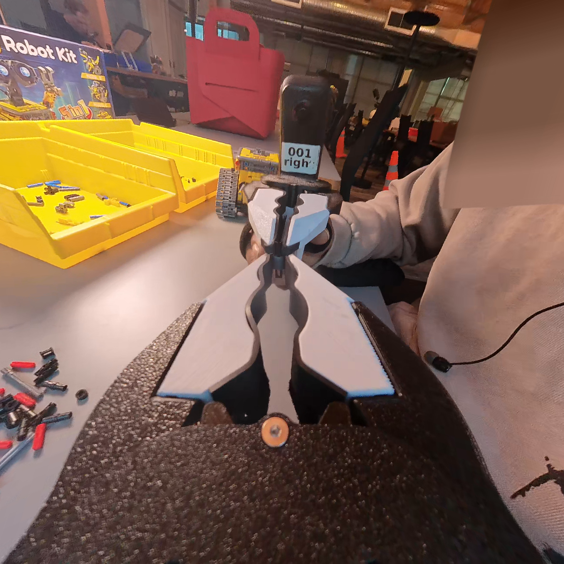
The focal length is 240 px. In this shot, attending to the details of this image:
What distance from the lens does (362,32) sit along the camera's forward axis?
472.1 centimetres

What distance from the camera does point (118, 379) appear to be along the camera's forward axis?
0.225ft

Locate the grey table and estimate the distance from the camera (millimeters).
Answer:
[128,299], 275 millimeters

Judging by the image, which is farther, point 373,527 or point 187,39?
point 187,39

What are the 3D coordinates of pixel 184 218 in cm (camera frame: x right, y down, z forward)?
(-18.7, -12.1, 45.2)

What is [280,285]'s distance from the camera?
0.968 feet

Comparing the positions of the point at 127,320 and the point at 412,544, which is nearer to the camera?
the point at 412,544

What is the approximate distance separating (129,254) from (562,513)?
462 millimetres

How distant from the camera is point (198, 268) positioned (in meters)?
0.34

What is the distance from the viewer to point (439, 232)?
339mm

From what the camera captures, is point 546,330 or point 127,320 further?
point 127,320

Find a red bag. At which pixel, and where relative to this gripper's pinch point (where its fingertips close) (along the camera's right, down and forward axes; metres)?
(235,85), offset (-0.166, -0.680, 0.684)

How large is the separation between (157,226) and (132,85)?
347.6cm

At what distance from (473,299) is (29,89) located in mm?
762

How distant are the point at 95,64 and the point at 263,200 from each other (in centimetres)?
60.9

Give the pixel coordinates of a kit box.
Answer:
(52,76)

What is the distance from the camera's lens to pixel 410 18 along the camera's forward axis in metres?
2.82

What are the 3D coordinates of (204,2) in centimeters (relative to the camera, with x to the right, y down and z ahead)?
(-139.7, -502.4, 425.4)

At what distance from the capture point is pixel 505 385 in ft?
0.58

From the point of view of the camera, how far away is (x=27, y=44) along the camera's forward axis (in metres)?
0.40
